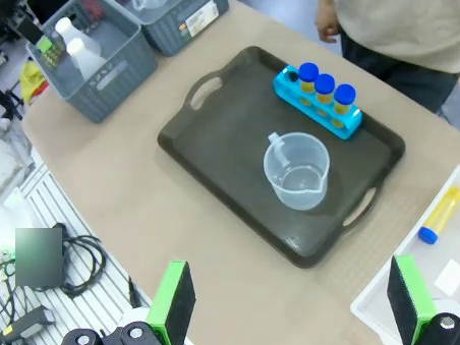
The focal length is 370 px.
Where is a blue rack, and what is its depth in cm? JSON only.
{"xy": [286, 82], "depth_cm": 66.2}
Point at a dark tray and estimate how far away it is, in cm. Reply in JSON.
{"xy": [218, 139], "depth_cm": 69.6}
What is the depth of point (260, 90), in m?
0.73
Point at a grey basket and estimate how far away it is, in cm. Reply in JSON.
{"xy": [96, 96], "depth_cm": 69.4}
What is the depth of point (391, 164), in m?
0.62
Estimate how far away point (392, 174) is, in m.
0.60
